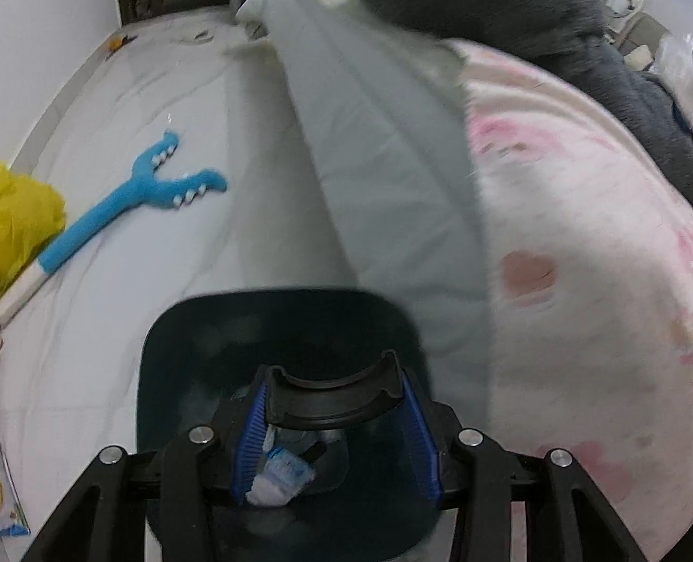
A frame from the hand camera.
Which one is deeper in the image, the blue plush stick toy at (138, 198) or point (236, 449)?
The blue plush stick toy at (138, 198).
Could you estimate how far point (503, 68) is from the camera (centimetres)? Write numbers in words.
Seventeen centimetres.
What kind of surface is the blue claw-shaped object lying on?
It is lying on a shiny white floor with grey veining, like marble tile.
Depth to point (298, 482), please. Report lengths in centimetres. Write numbers in words.
Thirty-six centimetres.
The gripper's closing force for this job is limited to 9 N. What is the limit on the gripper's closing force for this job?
The closing force is limited to 9 N.
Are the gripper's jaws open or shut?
Open
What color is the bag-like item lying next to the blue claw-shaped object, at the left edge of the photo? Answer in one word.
Yellow
